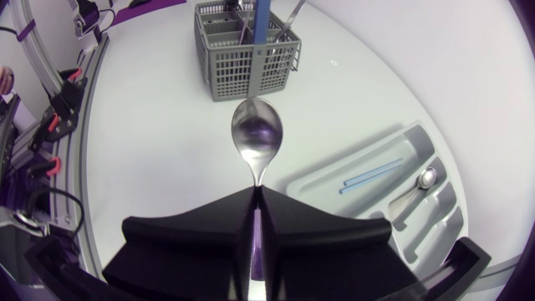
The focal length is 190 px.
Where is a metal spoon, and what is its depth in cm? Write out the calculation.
Position in the image: (257, 125)
Opposite edges: (237, 150), (282, 128)
Apparent span = sqrt((282 - 237)^2 + (150 - 128)^2) = 50 px
True span: about 2.9 cm
Distance = focal length * true span / apparent span = 190 * 2.9 / 50 = 11.0 cm
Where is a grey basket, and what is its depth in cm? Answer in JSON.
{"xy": [246, 68], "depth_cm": 28.5}
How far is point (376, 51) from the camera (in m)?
0.56
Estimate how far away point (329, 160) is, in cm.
30.3
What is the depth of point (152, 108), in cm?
31.5
